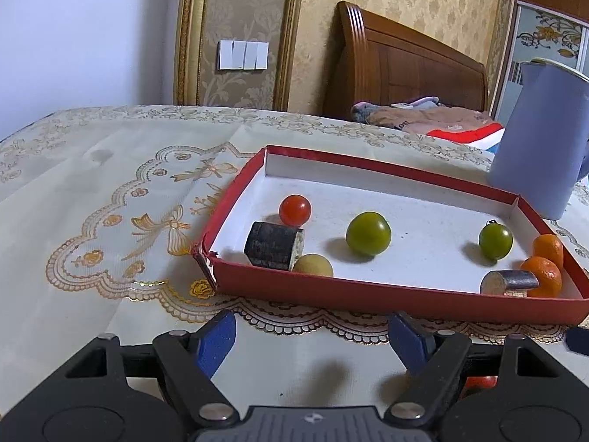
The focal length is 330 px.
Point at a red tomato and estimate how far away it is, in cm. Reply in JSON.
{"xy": [294, 209], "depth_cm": 26.4}
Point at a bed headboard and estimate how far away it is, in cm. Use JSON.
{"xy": [402, 65], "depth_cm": 132.2}
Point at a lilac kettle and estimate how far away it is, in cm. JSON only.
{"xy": [542, 138], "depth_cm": 37.0}
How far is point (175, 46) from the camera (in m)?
0.700
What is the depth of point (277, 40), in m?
0.909
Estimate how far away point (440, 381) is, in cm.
7.0
